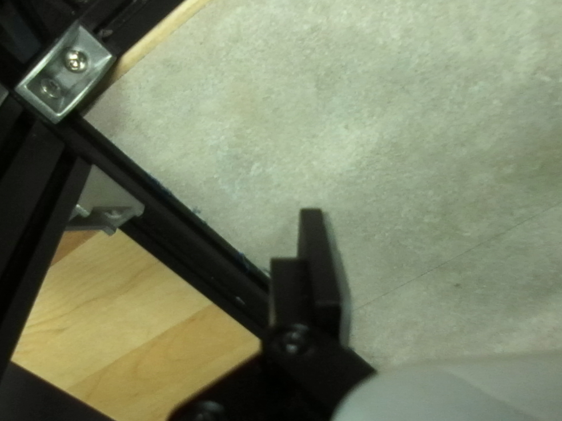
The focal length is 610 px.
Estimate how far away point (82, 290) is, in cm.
31.5
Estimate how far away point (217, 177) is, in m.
0.27
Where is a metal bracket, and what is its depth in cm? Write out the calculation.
Position in the image: (73, 64)
Endpoints: (35, 106), (97, 40)
Span in pixels = sqrt((97 - 35)^2 + (106 - 40)^2) = 91 px
True span: about 3.4 cm
Depth = focal length * true span / span in pixels = 610 * 3.4 / 91 = 22.8 cm
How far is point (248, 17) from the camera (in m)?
0.22
